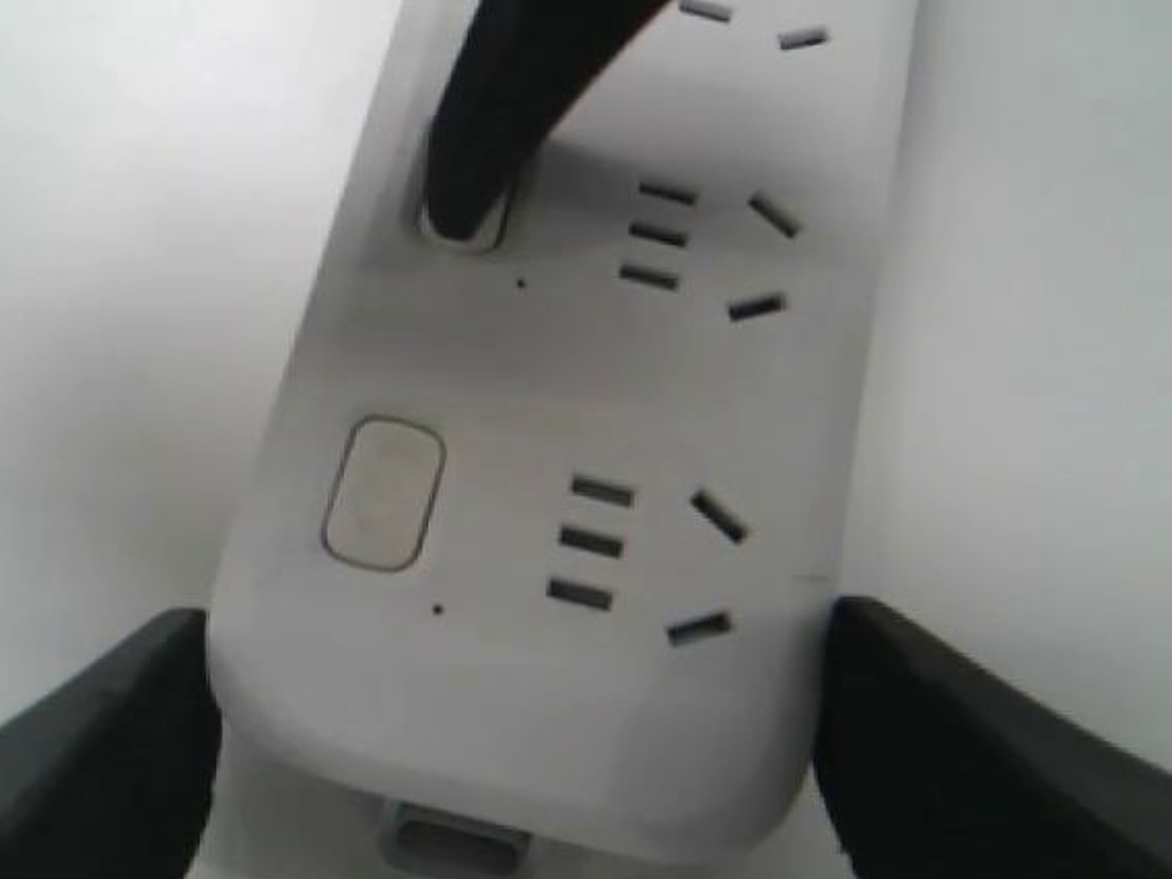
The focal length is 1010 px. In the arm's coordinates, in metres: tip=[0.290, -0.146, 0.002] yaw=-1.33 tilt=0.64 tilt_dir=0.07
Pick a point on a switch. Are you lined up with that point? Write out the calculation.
Switch: pixel (377, 515)
Spot straight below the gripper: (523, 718)
Error right in the picture ≈ -0.019 m
Error up in the picture ≈ 0.021 m
Picture right, in the arm's axes = (cos(yaw), sin(yaw)) = (cos(-1.33), sin(-1.33)) = (0.238, -0.971)
Picture up, in the arm's axes = (-sin(yaw), cos(yaw)) = (0.971, 0.238)
Move = error right × picture right + error up × picture up = -0.019 × (0.238, -0.971) + 0.021 × (0.971, 0.238) = (0.016, 0.023) m
Target = tip + move = (0.290, -0.146) + (0.016, 0.023) = (0.306, -0.123) m
Length of the move = √(0.016² + 0.023²) = 0.028 m
Lined up (within 0.02 m)? 0.028 ≥ 0.02, so no
